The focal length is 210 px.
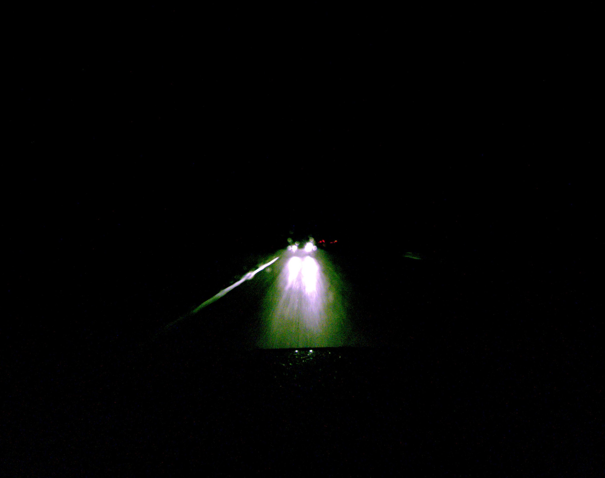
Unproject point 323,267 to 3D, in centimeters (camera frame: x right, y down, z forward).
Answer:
(120, 154, 1269)

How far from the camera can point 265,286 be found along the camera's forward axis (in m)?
7.85

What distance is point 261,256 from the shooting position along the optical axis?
59.9 ft

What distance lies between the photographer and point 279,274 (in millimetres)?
10607

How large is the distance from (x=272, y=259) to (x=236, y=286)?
29.1 ft

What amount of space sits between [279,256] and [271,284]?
39.5 ft

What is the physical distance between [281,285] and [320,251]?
787 inches

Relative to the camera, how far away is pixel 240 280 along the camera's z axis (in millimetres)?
8510

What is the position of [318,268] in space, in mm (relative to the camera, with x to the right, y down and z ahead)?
(844, 1567, 12261)

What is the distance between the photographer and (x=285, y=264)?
14.7 m

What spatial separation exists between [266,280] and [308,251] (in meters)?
15.3

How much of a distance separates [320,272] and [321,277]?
149 centimetres

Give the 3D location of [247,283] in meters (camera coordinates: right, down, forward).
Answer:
(-2.30, 1.71, 8.68)

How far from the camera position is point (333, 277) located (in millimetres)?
9323

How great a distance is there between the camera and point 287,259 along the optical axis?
60.5ft

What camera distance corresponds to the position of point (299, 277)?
9.53 m

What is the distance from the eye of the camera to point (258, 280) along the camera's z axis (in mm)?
9167
